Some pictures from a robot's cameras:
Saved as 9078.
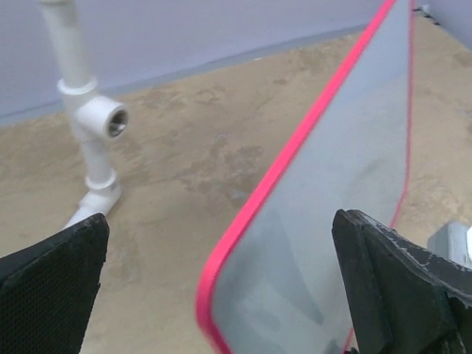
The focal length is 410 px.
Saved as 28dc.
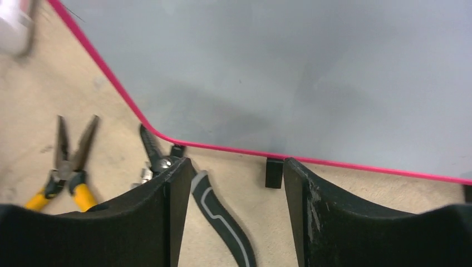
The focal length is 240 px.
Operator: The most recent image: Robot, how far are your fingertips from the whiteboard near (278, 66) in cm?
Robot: 7 cm from the fingertips.
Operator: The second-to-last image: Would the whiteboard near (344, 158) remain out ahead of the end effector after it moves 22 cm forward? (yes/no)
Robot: No
